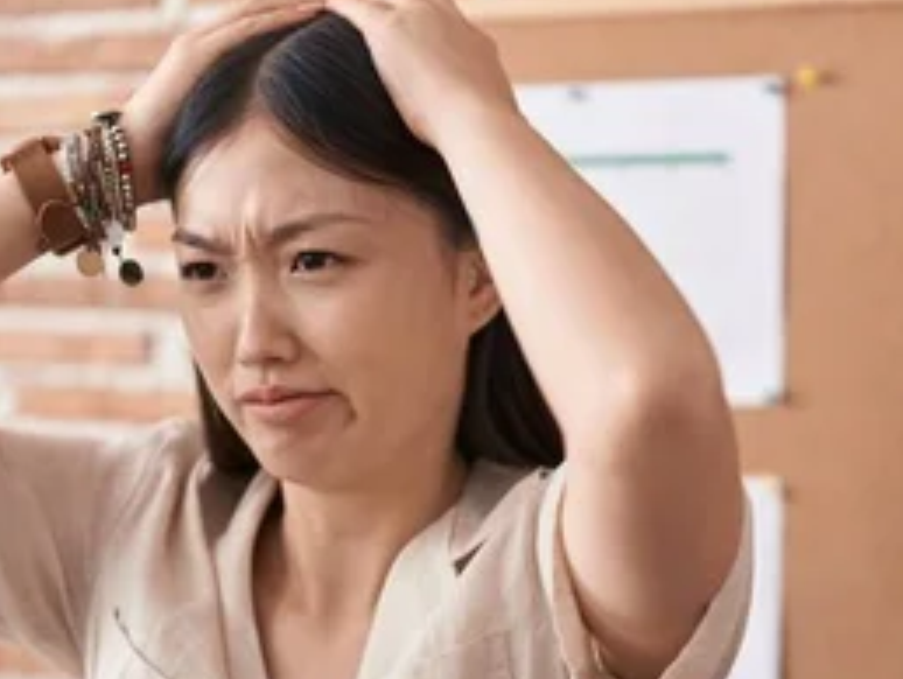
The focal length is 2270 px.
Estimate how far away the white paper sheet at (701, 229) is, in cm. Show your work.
Edges: (736, 76), (736, 407)
Real size ≈ 30.2 cm
Size in pixels = 407 − 76 = 331 px
Distance = focal length × real size ÷ size in pixels = 2270 × 30.2 ÷ 331 = 207.1 cm
